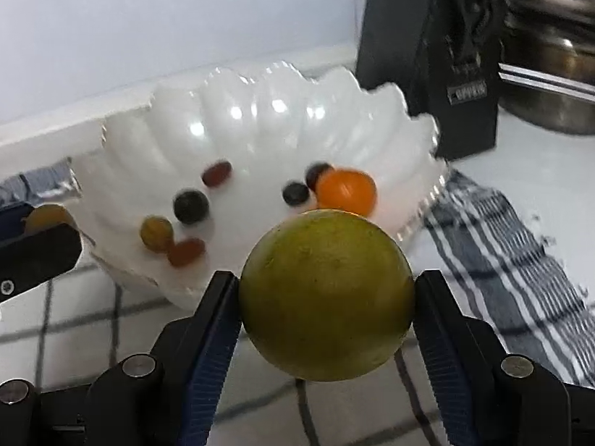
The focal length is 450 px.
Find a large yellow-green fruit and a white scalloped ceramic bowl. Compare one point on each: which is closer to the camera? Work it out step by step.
Large yellow-green fruit: pixel (326, 284), depth: about 10.0 cm
White scalloped ceramic bowl: pixel (274, 124), depth: about 42.8 cm
Depths: 10.0 < 42.8
Answer: large yellow-green fruit
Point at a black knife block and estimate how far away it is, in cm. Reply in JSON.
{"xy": [411, 22], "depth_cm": 35.1}
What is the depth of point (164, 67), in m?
0.46
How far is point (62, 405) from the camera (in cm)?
6.3
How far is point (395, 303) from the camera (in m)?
0.10
